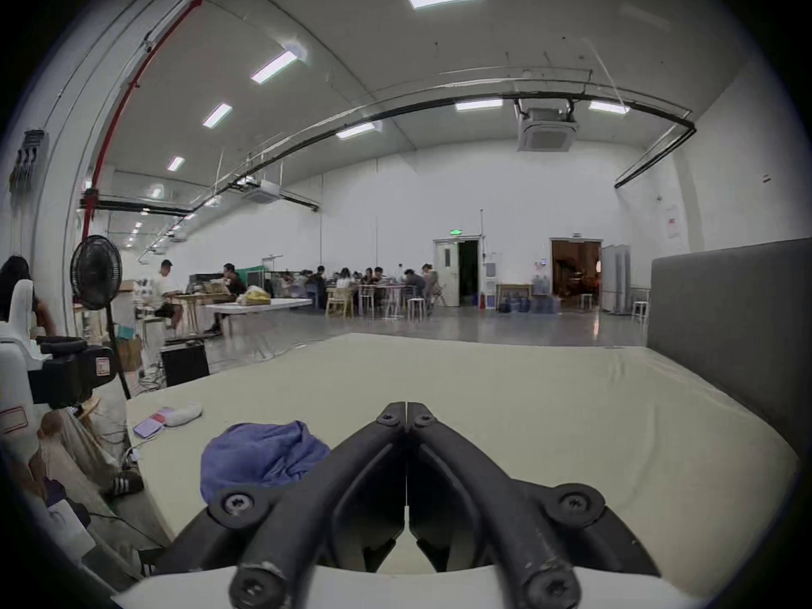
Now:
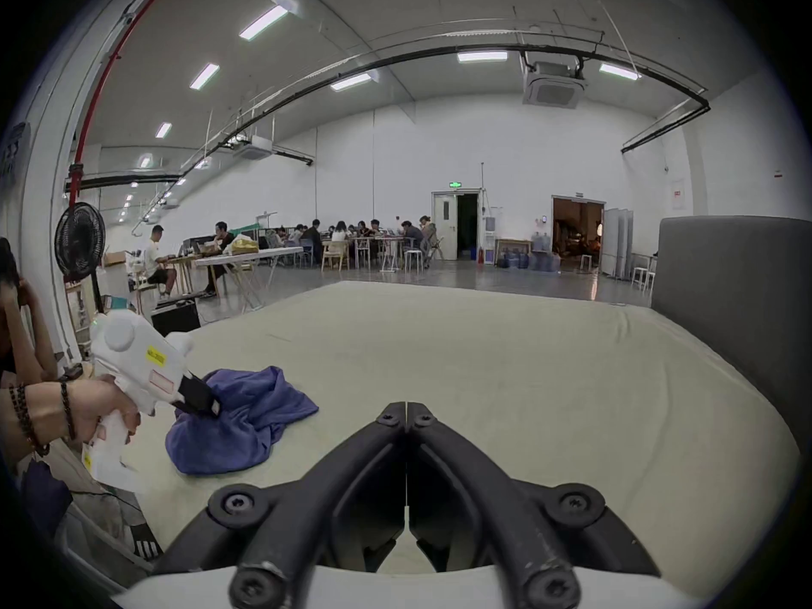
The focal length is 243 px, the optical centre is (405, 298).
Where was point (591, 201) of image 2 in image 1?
[588, 240]
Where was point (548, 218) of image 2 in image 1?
[547, 261]
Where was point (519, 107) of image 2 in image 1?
[515, 153]
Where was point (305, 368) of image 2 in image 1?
[323, 422]
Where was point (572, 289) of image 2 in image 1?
[572, 330]
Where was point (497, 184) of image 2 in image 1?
[496, 229]
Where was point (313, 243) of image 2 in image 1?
[317, 288]
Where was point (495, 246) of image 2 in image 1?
[496, 292]
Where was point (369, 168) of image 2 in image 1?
[372, 216]
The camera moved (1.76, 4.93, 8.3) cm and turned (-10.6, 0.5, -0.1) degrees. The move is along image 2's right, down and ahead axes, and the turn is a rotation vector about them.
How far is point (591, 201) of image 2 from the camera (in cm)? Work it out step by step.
Match in image 1: (588, 240)
Lens distortion: too large to triangulate
Estimated depth: about 518.5 cm
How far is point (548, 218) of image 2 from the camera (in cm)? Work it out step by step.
Match in image 1: (547, 261)
Lens distortion: too large to triangulate
Estimated depth: about 596.5 cm
